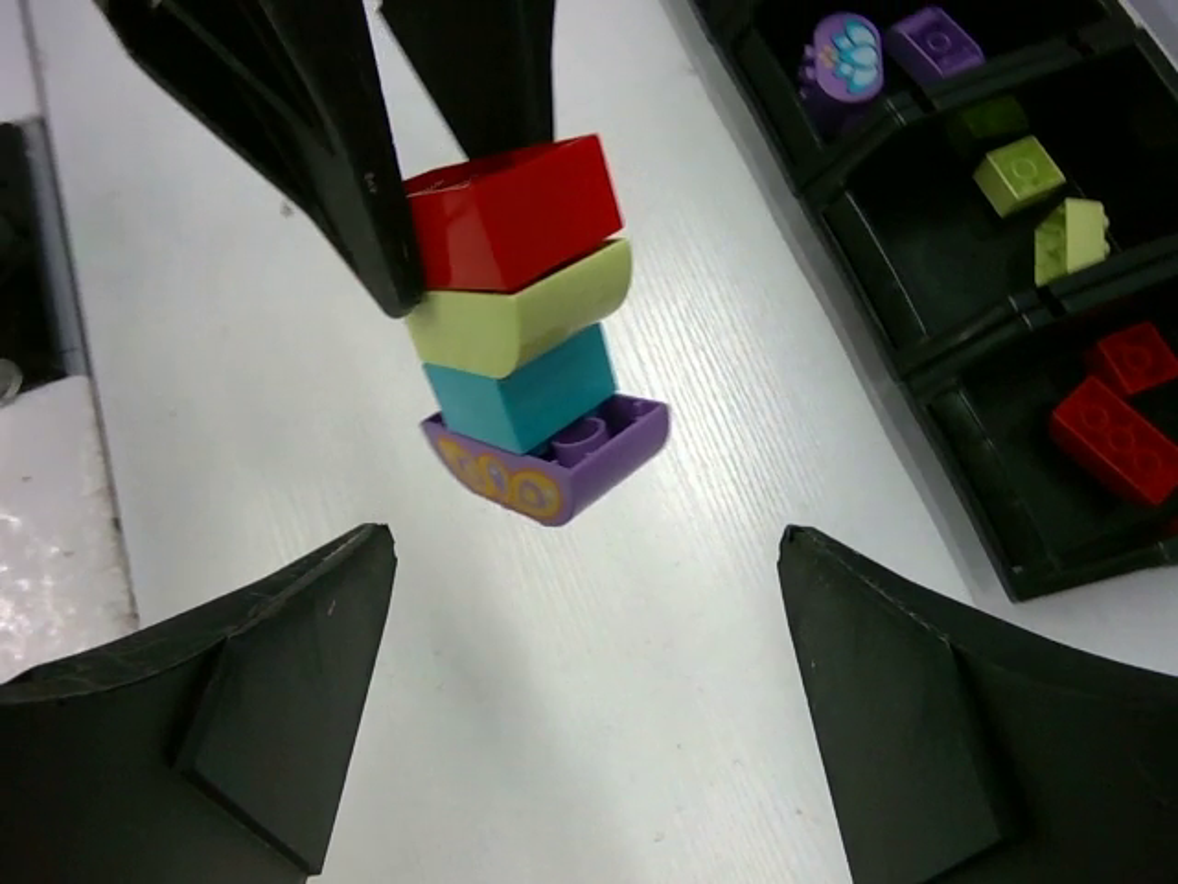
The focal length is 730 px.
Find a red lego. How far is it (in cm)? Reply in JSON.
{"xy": [1097, 428], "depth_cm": 36.2}
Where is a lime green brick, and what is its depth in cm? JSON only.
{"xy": [1016, 174], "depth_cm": 40.6}
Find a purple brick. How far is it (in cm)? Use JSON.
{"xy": [926, 45], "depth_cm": 43.6}
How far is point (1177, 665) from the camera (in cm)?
35.2
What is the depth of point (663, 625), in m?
0.369
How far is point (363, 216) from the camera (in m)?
0.139
